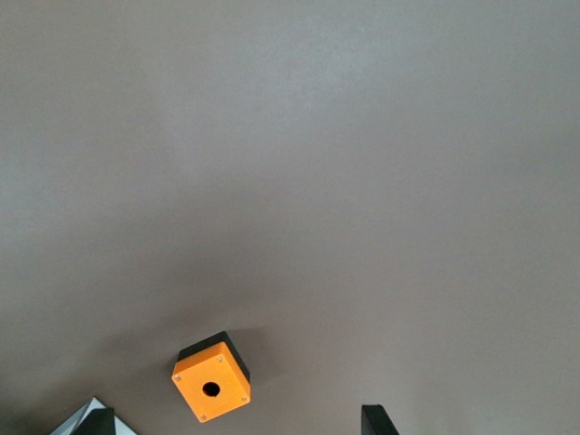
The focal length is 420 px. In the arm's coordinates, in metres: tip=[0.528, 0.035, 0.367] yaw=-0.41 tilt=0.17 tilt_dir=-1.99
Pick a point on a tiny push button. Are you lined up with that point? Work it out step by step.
Tiny push button: at (210, 375)
Going straight down, the gripper lands at: (254, 224)
Gap right in the picture ≈ -0.057 m
Gap up in the picture ≈ -0.174 m
Picture right, in the arm's axes = (cos(yaw), sin(yaw)) = (cos(-0.41), sin(-0.41)) = (0.917, -0.399)
Picture up, in the arm's axes = (-sin(yaw), cos(yaw)) = (0.399, 0.917)
Move = gap right × picture right + gap up × picture up = -0.057 × (0.917, -0.399) + (-0.174) × (0.399, 0.917) = (-0.122, -0.137) m
New position = tip + move = (0.528, 0.035) + (-0.122, -0.137) = (0.406, -0.102) m
Length of the move = √((-0.122)² + (-0.137)²) = 0.183 m
Lined up (within 0.02 m)? 0.183 ≥ 0.02, so no
